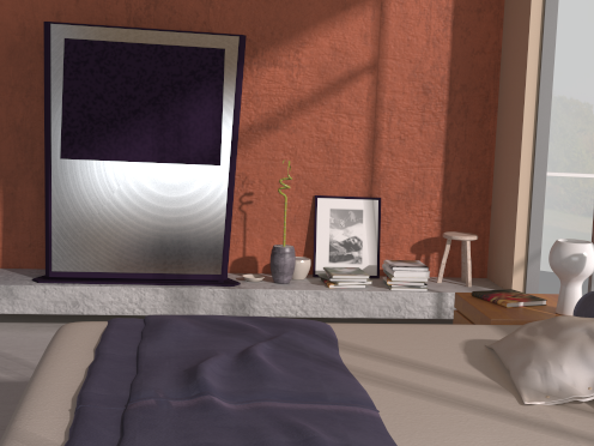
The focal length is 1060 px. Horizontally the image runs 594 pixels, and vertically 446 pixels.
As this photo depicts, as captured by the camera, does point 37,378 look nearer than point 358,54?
Yes

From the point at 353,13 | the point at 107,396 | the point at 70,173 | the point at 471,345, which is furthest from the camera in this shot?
the point at 353,13

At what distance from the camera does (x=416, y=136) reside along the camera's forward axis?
7.32m

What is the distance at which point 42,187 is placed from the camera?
7.09 metres

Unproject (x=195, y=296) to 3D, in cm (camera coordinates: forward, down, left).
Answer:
(670, 46, 62)

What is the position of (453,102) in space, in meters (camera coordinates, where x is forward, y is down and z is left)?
(7.31, -0.84, -1.09)

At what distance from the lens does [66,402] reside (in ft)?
10.6

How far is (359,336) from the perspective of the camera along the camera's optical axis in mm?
4219

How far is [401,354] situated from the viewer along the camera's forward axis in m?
3.95

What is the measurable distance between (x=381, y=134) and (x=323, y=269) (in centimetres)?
101

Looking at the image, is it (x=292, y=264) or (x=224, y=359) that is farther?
(x=292, y=264)

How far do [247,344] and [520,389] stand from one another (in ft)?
3.32

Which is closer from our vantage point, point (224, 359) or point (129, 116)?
point (224, 359)

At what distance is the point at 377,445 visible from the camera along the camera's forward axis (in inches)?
113

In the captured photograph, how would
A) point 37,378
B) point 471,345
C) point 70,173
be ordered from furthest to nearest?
point 70,173, point 471,345, point 37,378

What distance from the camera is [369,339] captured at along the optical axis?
4164 mm

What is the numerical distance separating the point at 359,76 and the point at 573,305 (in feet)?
9.60

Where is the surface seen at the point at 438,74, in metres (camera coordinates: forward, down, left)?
(7.28, -1.02, -0.98)

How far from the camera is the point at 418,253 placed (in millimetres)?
7425

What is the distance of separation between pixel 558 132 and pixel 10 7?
18.8m

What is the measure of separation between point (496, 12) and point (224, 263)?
256 cm

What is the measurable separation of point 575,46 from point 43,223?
1876 centimetres

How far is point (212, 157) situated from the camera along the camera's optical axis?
6.74 meters
